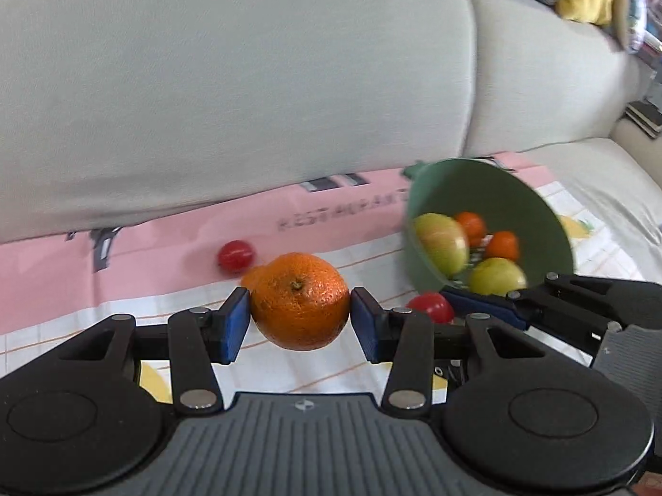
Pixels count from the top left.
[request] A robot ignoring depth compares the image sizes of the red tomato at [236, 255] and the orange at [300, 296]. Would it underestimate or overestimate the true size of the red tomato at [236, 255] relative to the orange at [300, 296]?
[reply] Underestimate.
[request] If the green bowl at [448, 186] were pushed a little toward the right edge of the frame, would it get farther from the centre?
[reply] Yes.
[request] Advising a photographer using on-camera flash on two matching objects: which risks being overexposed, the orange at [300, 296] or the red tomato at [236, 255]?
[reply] The orange.
